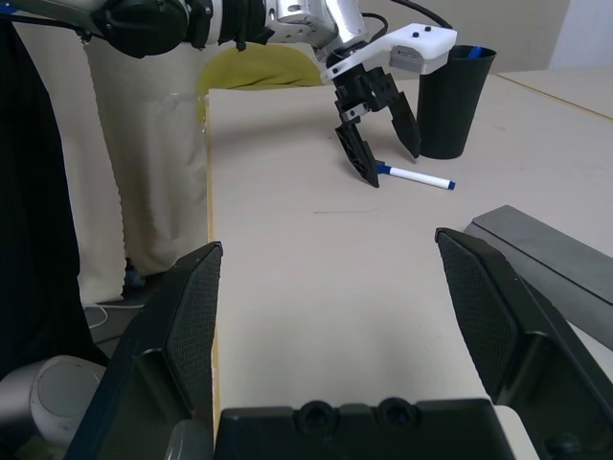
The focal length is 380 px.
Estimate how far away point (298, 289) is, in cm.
28.3
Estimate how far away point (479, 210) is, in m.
0.367
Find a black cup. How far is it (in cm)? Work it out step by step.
Pixel: (450, 91)
Endpoints: (427, 156), (464, 46)
Apparent size = √((464 − 427)² + (156 − 46)²) = 116 px
Actual size ≈ 13.6 cm
Distance = focal length × actual size ÷ apparent size = 380 × 13.6 ÷ 116 = 44.6 cm
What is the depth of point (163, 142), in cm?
118.8
